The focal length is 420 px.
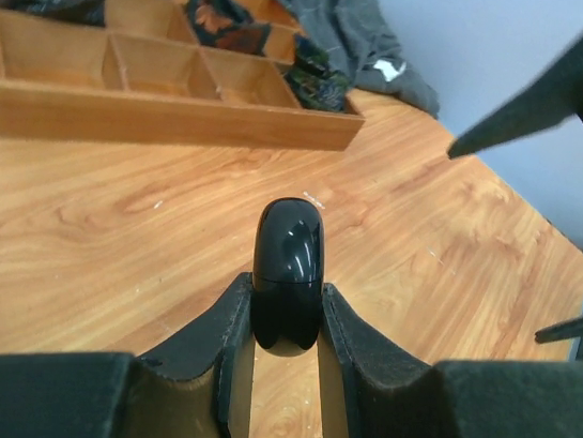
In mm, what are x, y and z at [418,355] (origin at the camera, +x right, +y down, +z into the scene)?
(108, 115, 350)

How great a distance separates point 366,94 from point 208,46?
289mm

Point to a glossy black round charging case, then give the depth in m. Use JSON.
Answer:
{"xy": [288, 270], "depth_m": 0.112}

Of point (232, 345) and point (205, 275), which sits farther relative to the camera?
point (205, 275)

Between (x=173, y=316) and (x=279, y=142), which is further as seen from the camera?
(x=279, y=142)

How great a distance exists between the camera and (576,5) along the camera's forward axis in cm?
61.8

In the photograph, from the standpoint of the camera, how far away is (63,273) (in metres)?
0.26

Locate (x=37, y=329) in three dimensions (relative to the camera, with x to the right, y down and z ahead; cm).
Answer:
(-14.6, 6.3, 23.5)

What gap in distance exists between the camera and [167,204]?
336 millimetres

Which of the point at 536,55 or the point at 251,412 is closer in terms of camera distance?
the point at 251,412

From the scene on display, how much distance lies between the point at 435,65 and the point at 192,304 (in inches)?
25.79

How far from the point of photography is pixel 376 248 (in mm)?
414

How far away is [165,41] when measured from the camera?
1.299ft

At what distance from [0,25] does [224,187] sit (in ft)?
0.69

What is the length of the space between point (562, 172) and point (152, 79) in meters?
0.65

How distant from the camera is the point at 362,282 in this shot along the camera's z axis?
0.38 m

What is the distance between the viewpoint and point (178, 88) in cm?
43.3

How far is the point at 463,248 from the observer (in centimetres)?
48.6
